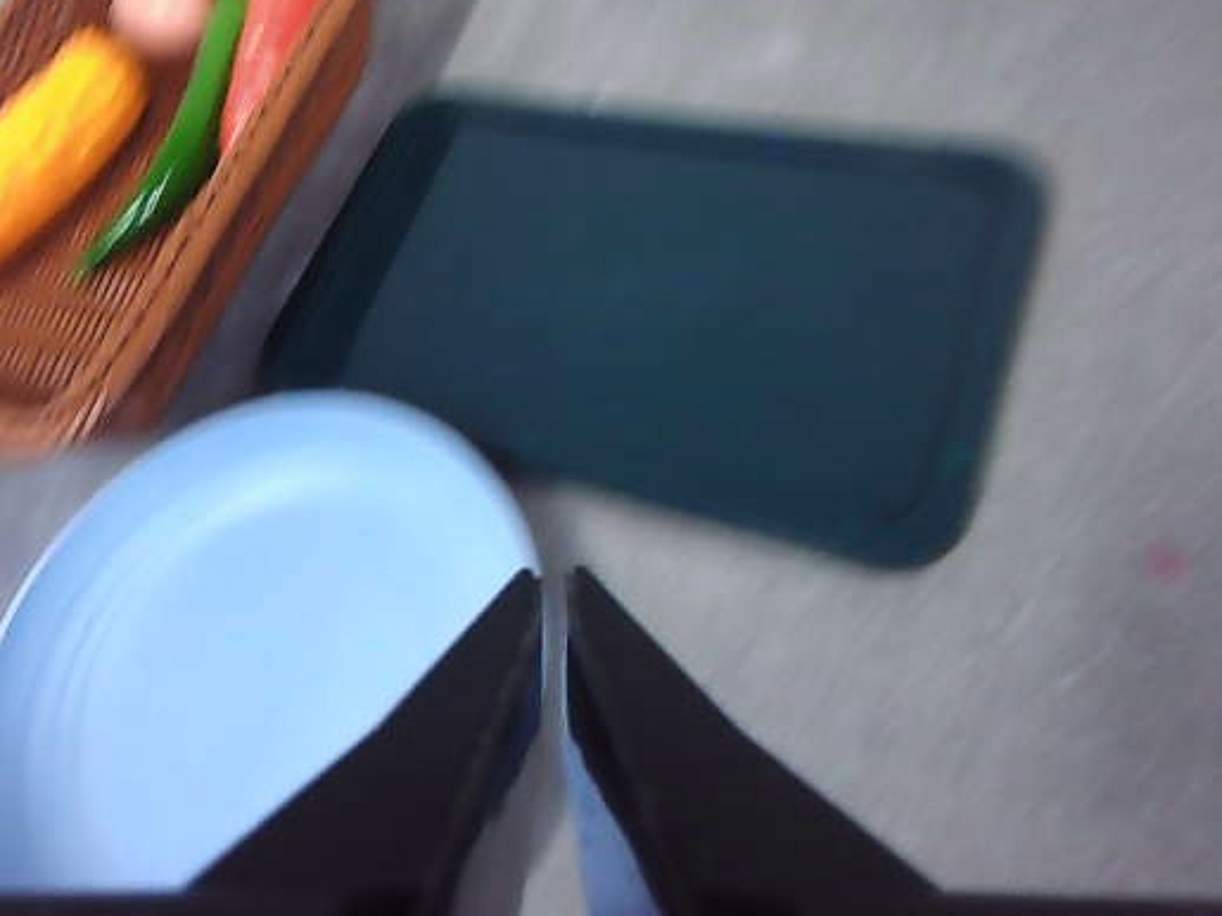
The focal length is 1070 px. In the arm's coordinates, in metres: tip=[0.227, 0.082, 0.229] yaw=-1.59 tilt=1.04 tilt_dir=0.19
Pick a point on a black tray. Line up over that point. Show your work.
Black tray: pixel (720, 314)
Going straight down, the gripper lands at: (802, 901)
Offset right in the image ≈ -0.002 m
Offset up in the image ≈ 0.183 m
Image right, in the arm's axes = (cos(yaw), sin(yaw)) = (cos(-1.59), sin(-1.59)) = (-0.019, -1.000)
Image up, in the arm's axes = (-sin(yaw), cos(yaw)) = (1.000, -0.019)
Move = offset right * image right + offset up * image up = -0.002 * (-0.019, -1.000) + 0.183 * (1.000, -0.019) = (0.183, -0.001) m
Target = tip + move = (0.227, 0.082) + (0.183, -0.001) = (0.410, 0.081) m
Distance to move = sqrt(0.183^2 + (-0.001)^2) = 0.183 m
Lined up already (within 0.02 m)? 0.183 >= 0.02, so no
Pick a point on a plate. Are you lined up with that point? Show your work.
Plate: pixel (221, 656)
Going straight down, the gripper lands at: (802, 901)
Offset right in the image ≈ -0.182 m
Offset up in the image ≈ 0.081 m
Image right, in the arm's axes = (cos(yaw), sin(yaw)) = (cos(-1.59), sin(-1.59)) = (-0.019, -1.000)
Image up, in the arm's axes = (-sin(yaw), cos(yaw)) = (1.000, -0.019)
Move = offset right * image right + offset up * image up = -0.182 * (-0.019, -1.000) + 0.081 * (1.000, -0.019) = (0.084, 0.180) m
Target = tip + move = (0.227, 0.082) + (0.084, 0.180) = (0.311, 0.262) m
Distance to move = sqrt(0.084^2 + 0.180^2) = 0.199 m
Lined up (within 0.02 m)? 0.199 >= 0.02, so no
